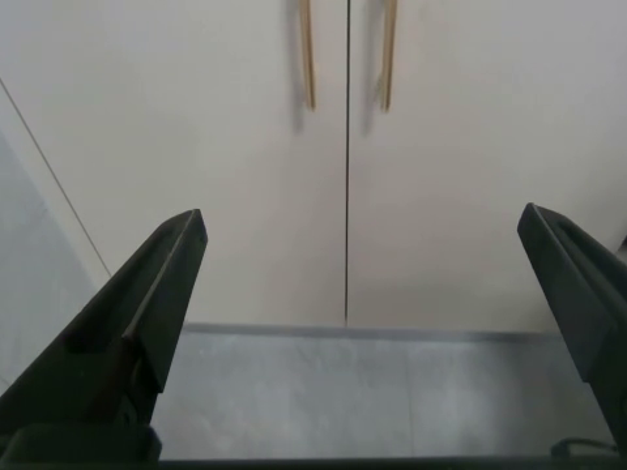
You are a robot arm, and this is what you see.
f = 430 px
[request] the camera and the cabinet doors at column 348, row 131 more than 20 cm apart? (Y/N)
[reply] Y.
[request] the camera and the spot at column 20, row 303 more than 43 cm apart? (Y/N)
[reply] Y.
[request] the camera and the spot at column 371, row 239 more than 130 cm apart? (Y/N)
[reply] N.
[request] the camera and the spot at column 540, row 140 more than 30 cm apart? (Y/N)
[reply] Y.
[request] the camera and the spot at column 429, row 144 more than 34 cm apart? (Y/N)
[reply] Y.
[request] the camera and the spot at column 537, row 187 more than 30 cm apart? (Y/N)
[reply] Y.
